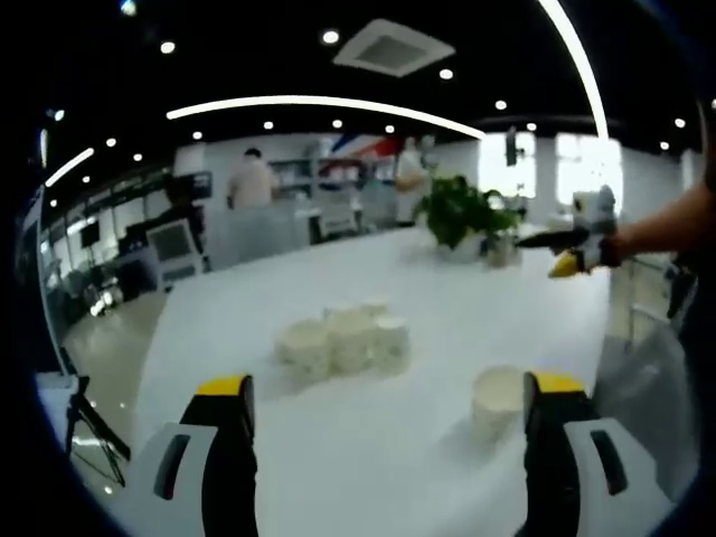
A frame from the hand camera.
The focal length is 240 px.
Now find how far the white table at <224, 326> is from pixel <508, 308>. around 27.3 inches
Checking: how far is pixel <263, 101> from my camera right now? around 95.9 inches
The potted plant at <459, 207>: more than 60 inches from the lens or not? no
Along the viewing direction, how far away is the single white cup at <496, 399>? around 7.8 inches
